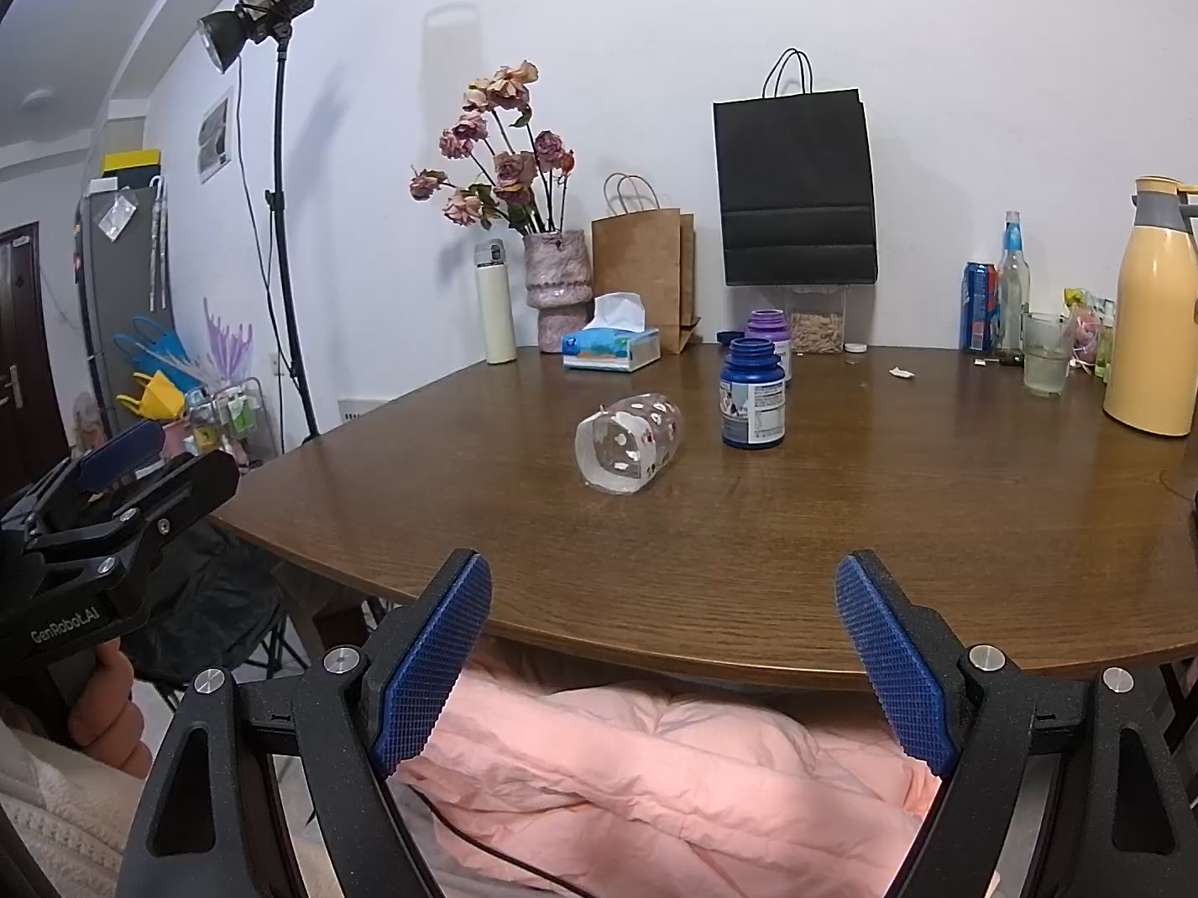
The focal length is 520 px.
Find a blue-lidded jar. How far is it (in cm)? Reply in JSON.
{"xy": [753, 374], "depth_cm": 46.1}
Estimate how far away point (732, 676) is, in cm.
23.2
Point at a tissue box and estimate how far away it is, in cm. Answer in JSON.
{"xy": [594, 347], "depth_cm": 79.9}
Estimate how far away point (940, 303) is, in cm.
83.0
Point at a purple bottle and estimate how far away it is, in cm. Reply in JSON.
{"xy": [766, 321], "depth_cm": 64.5}
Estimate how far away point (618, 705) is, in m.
0.27
